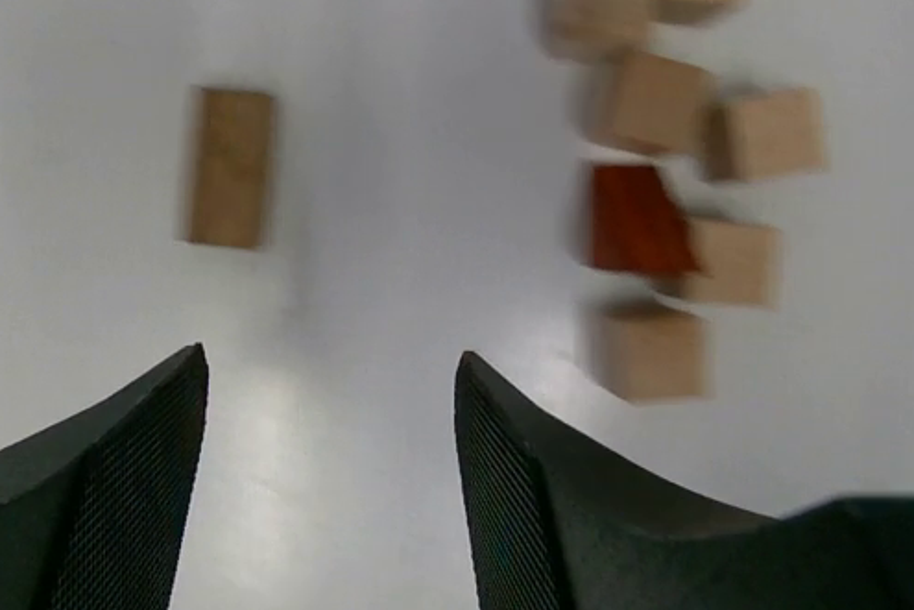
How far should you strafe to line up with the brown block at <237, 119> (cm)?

left 4.0 centimetres

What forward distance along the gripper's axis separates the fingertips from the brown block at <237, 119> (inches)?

about 5.4 inches

